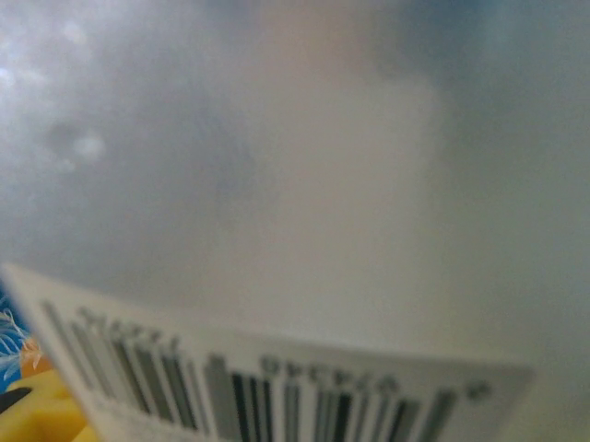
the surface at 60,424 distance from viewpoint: 6.1 cm.
